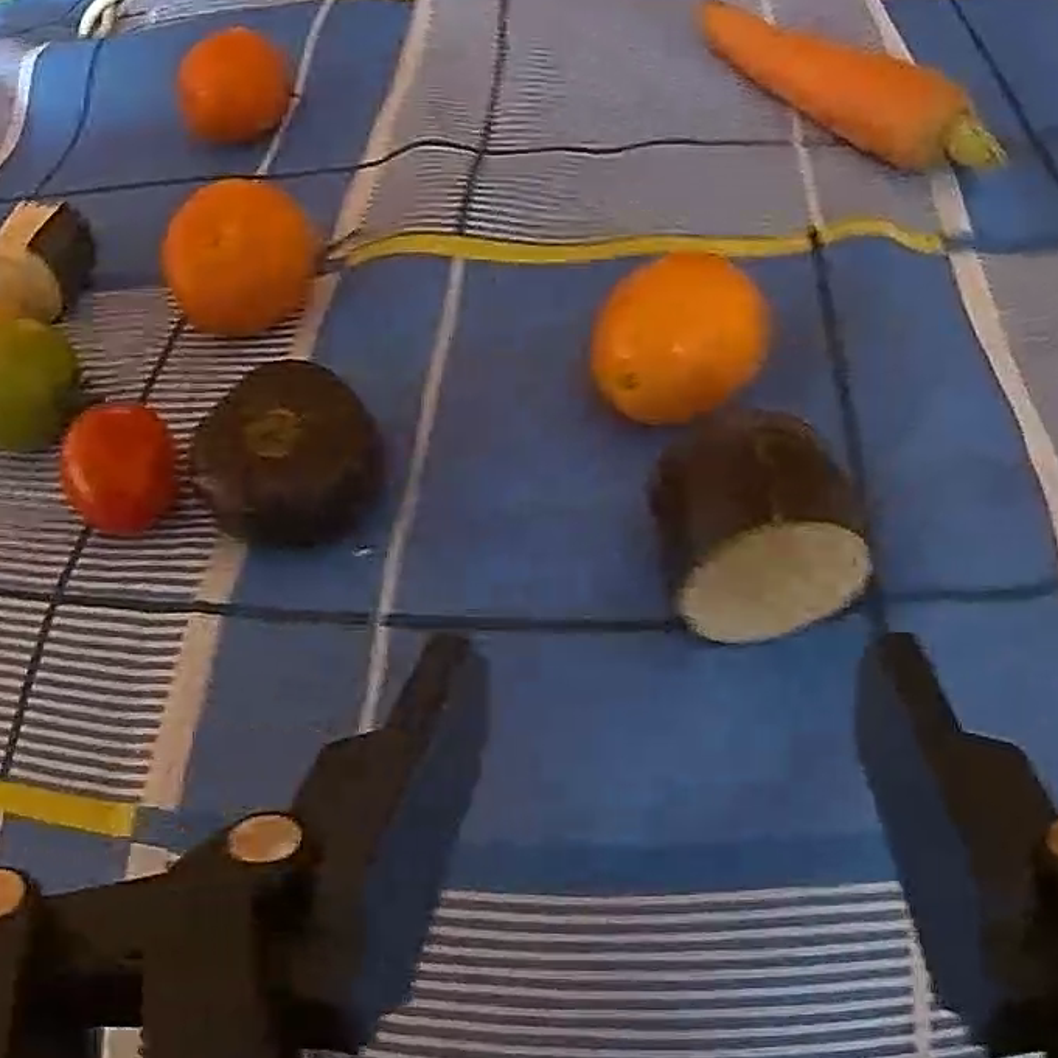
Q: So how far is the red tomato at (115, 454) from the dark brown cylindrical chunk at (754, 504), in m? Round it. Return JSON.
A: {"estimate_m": 0.14}
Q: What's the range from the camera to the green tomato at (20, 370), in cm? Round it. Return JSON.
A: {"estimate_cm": 19}
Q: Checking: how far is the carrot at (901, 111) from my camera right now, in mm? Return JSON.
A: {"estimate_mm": 251}
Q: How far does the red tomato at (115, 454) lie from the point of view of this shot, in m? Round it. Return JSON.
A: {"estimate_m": 0.18}
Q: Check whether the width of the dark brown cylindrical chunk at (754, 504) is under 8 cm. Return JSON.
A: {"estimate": true}
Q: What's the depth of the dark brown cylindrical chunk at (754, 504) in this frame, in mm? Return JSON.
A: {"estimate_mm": 155}
